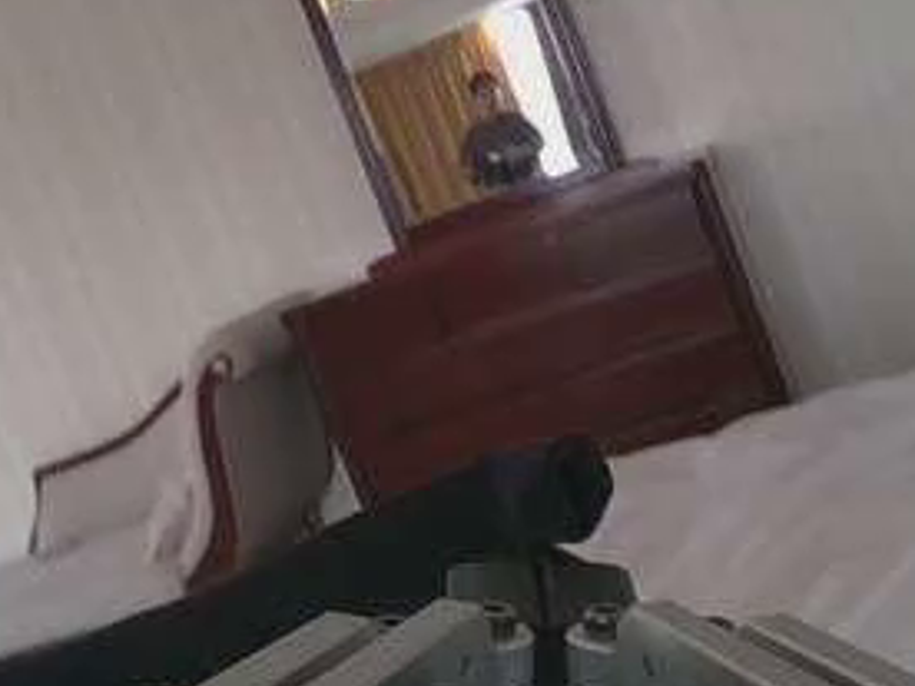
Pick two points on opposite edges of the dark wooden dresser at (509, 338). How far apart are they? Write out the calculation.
True size ≈ 114.5 cm
Edges: (315, 387), (743, 280)
Size in pixels = √((743 − 315)² + (387 − 280)²) = 441 px
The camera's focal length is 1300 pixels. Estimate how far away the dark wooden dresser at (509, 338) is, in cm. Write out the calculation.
Depth = focal length × true size ÷ size in pixels = 1300 × 114.5 ÷ 441 = 337.5 cm
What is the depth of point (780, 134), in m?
3.559
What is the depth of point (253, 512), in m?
3.352
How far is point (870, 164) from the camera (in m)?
3.521
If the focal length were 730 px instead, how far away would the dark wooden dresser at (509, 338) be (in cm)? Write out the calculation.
Depth = focal length × true size ÷ size in pixels = 730 × 114.5 ÷ 441 = 189.5 cm
